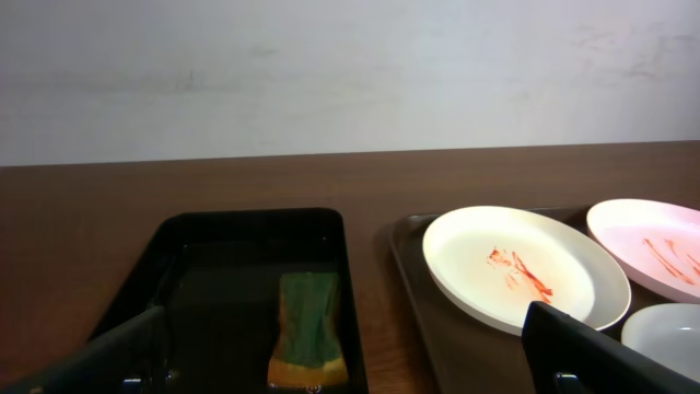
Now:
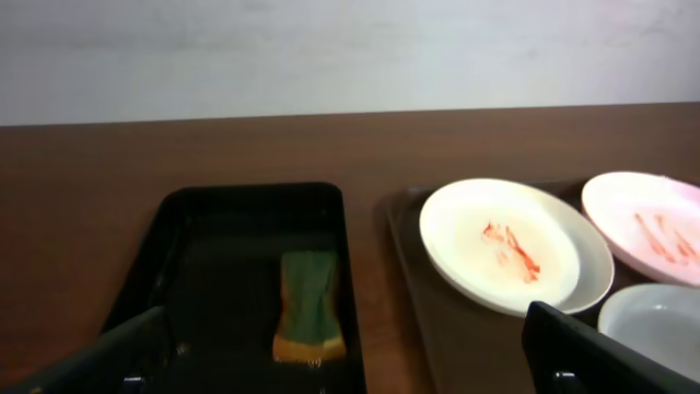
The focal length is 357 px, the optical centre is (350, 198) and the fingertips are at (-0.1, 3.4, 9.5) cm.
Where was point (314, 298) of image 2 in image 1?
[314, 319]
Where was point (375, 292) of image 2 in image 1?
[379, 317]
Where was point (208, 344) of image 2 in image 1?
[199, 370]
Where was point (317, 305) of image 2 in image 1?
[317, 326]
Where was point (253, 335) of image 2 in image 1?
[247, 361]
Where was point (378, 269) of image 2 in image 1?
[382, 295]
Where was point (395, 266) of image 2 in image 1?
[399, 292]
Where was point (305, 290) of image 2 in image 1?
[304, 310]
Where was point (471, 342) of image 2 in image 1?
[485, 366]
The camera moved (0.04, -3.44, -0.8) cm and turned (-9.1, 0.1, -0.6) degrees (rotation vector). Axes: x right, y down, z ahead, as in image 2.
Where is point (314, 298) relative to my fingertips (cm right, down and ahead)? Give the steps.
Match in image 1: (314, 319)
Lens distortion: small
Without the rotation = (314, 319) rotated by (9.1, -0.1, 0.6) degrees = (314, 258)
Shift in y = 258 - 298 = -40 px
Pixels from centre = 258 - 198 = 60 px
Depth = (focal length * move down - pixels from centre * move ahead) / shift = (357 * (-3.44) - 60 * (-0.8)) / (-40) = (-1228.08 - (-48)) / (-40) = -1180.08 / (-40) = 29.5 cm
Right of the camera = (x - centre x) * depth / focal length = (314 - 350) * 29.5 / 357 = -3.0 cm
Down from the camera = (y - centre y) * depth / focal length = (298 - 198) * 29.5 / 357 = 8.3 cm
Offset = (right, down, depth) - fingertips = (-3.0, 8.3, 29.5) - (-0.1, 3.4, 9.5) = (-2.9, 4.9, 20.0) cm
Is that point where the fingertips would close? no
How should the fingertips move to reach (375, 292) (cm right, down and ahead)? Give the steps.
Match in image 1: (379, 317)
Lens distortion: small
Without the rotation = (379, 317) rotated by (9.1, -0.1, 0.6) degrees = (376, 257)
Shift in y = 257 - 292 = -35 px
Pixels from centre = 257 - 198 = 59 px
Depth = (focal length * move down - pixels from centre * move ahead) / shift = (357 * (-3.44) - 59 * (-0.8)) / (-35) = (-1228.08 - (-47.2)) / (-35) = -1180.88 / (-35) = 33.7 cm
Right of the camera = (x - centre x) * depth / focal length = (375 - 350) * 33.7 / 357 = 2.4 cm
Down from the camera = (y - centre y) * depth / focal length = (292 - 198) * 33.7 / 357 = 8.9 cm
Offset = (right, down, depth) - fingertips = (2.4, 8.9, 33.7) - (-0.1, 3.4, 9.5) = (2.5, 5.5, 24.2) cm
Is that point where the fingertips would close? no
